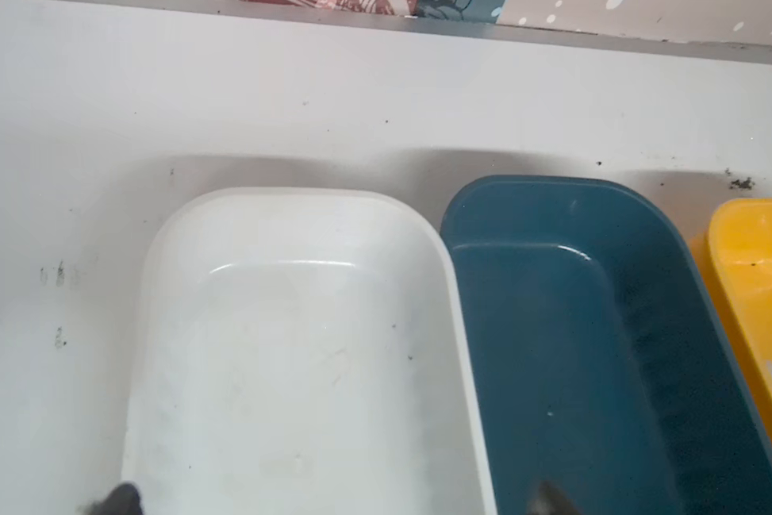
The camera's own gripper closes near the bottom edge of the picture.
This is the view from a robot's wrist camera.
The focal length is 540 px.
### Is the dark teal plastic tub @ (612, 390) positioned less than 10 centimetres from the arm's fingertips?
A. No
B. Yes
A.

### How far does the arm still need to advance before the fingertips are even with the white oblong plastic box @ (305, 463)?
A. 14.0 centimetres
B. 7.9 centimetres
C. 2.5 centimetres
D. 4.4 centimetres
A.

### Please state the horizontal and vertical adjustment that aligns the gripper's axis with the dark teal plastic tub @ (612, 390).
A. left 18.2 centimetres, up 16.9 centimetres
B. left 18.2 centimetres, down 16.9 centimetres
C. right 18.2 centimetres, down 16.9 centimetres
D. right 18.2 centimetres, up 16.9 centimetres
C.

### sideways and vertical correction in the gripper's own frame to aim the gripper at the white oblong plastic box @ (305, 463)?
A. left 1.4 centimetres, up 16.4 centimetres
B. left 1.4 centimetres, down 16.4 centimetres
B.

